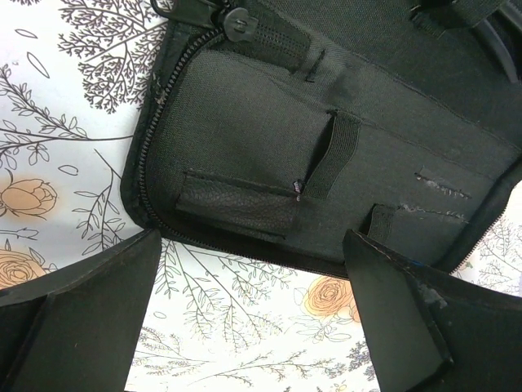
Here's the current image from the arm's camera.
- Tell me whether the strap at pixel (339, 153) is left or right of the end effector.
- Right.
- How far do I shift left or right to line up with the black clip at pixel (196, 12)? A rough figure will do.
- Left 2 centimetres.
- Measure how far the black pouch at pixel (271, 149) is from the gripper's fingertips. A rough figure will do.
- 4 centimetres.
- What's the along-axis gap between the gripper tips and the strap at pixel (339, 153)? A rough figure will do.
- 4 centimetres.
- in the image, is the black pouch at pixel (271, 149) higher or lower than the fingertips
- Higher.
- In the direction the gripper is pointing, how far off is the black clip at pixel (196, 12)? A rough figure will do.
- 4 centimetres.
